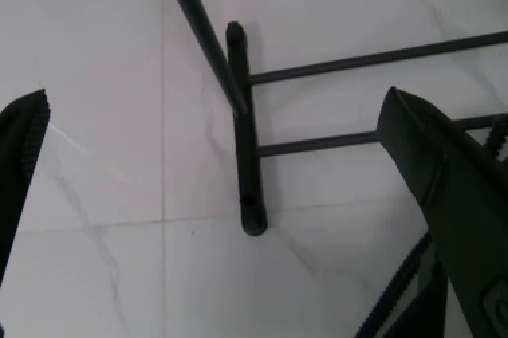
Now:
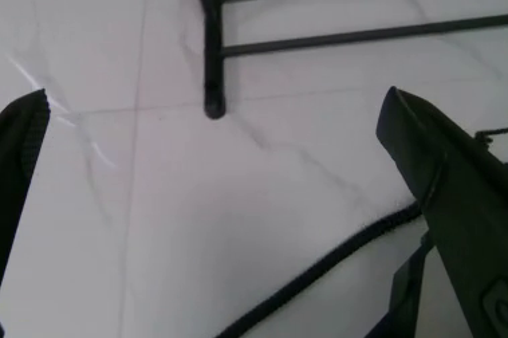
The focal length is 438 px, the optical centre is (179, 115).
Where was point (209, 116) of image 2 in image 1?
[248, 231]
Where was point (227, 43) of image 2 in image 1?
[262, 142]
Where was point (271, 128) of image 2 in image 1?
[322, 247]
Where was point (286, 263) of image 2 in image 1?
out of view
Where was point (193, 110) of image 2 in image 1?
[229, 224]
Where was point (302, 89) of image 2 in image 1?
[355, 197]
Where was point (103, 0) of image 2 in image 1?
[117, 83]
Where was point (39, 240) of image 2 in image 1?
out of view
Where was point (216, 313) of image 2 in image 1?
out of view
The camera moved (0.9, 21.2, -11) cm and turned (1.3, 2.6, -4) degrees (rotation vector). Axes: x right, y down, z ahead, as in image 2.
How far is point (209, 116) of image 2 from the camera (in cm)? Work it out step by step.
Same point in image 1: (248, 231)
Lens distortion: small
Without the rotation = (248, 231) rotated by (-1.3, -2.6, 4) degrees = (220, 245)
Parallax in y = 245 − 116 = 129 px
Pixels from centre = 245 − 115 = 130 px
Depth = (focal length × move down − pixels from centre × move ahead) / parallax = (438 × 21.2 − 130 × (-11)) / 129 = (9285.6 − (-1430)) / 129 = 10715.6 / 129 = 83.1 cm
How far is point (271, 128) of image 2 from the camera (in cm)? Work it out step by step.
Same point in image 1: (322, 247)
Lens distortion: small
Without the rotation = (322, 247) rotated by (-1.3, -2.6, 4) degrees = (292, 265)
Parallax in y = 265 − 128 = 137 px
Pixels from centre = 265 − 115 = 150 px
Depth = (focal length × move down − pixels from centre × move ahead) / parallax = (438 × 21.2 − 150 × (-11)) / 137 = (9285.6 − (-1650)) / 137 = 10935.6 / 137 = 79.8 cm
